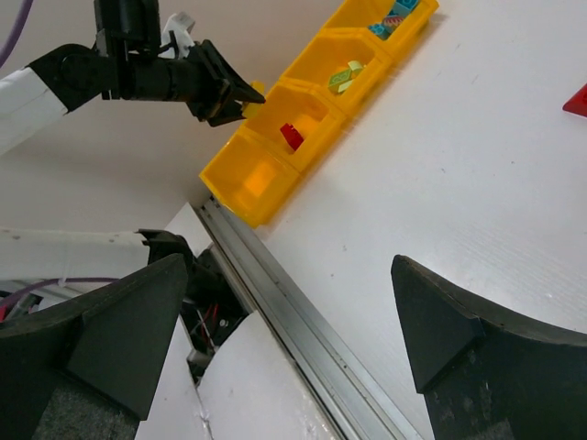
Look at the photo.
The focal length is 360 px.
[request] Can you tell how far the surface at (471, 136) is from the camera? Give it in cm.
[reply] I'd say 45.1 centimeters.
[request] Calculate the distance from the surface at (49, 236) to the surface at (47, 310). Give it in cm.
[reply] About 40.7 centimeters apart.
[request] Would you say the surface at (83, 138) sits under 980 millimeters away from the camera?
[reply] Yes
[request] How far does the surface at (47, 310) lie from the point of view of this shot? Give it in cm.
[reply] Depth: 8.9 centimeters.
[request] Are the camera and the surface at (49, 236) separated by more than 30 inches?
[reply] No
